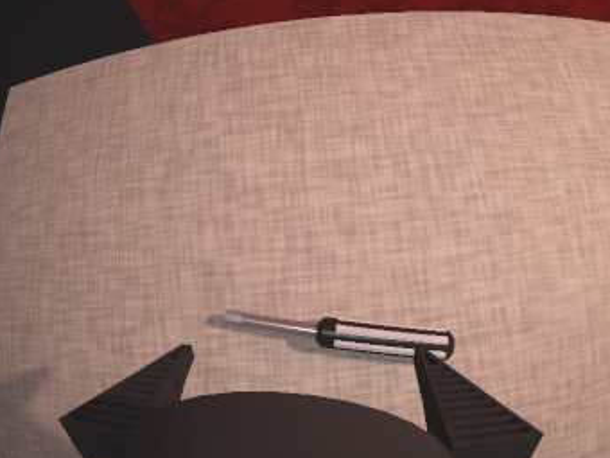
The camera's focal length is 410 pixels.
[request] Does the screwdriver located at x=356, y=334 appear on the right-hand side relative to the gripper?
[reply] yes
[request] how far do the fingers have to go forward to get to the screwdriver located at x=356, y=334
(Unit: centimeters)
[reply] 6.9 centimeters
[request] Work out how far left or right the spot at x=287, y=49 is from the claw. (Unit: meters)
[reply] 0.022 meters to the left
